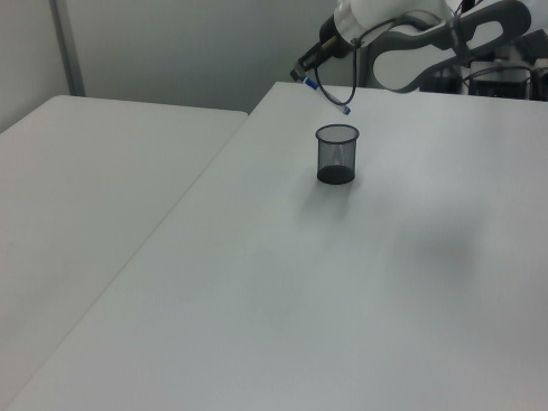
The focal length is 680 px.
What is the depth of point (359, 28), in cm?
116.8
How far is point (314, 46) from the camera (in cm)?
128.6
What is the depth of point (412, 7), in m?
1.11
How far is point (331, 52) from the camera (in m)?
1.25
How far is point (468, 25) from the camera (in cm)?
99.2
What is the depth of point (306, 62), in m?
1.27
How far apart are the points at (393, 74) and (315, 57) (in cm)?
22.5
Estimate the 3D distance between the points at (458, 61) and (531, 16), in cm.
11.6
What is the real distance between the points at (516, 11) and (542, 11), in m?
0.04
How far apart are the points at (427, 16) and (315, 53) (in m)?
0.23
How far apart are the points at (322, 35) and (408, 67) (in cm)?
23.4
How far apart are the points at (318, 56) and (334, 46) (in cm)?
4.3
